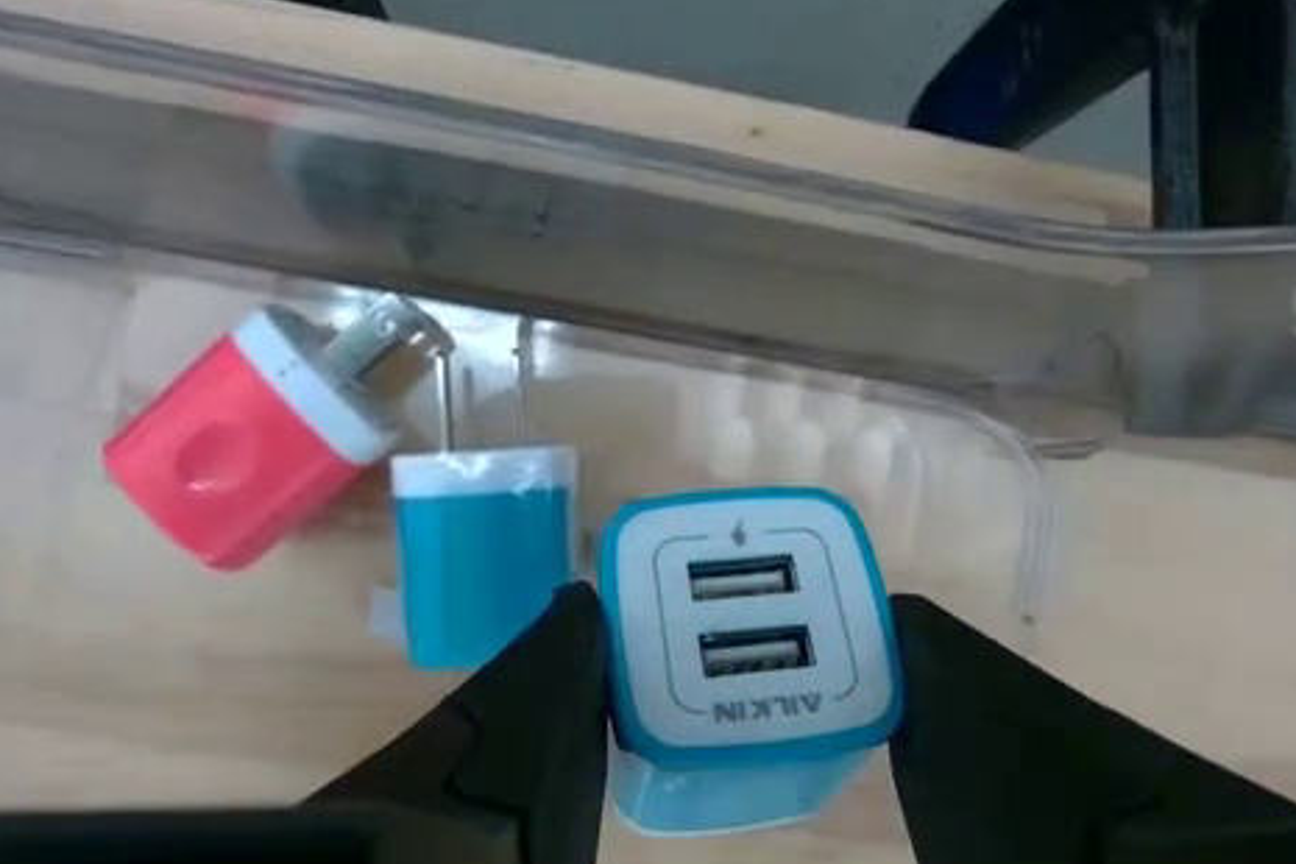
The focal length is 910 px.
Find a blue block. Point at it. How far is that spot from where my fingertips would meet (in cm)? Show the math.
Where the fingertips would meet: pixel (750, 631), depth: about 10.9 cm
Blue block: pixel (475, 547), depth: about 14.2 cm
Forward = object depth - fingertip depth = 14.2 - 10.9 = 3.3 cm
Right of the fingertips: about -4.0 cm
Down from the fingertips: about -0.8 cm
Straight-line distance = sqrt(forward^2 + right^2 + down^2) = sqrt(3.3^2 + (-4.0)^2 + (-0.8)^2) = 5.2 cm
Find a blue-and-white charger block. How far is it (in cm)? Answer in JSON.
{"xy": [751, 656], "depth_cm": 9.7}
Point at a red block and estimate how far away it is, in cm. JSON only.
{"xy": [227, 461], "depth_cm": 14.0}
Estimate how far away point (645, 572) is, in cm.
10.0
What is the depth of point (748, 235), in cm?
15.7
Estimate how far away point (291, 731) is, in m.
0.17
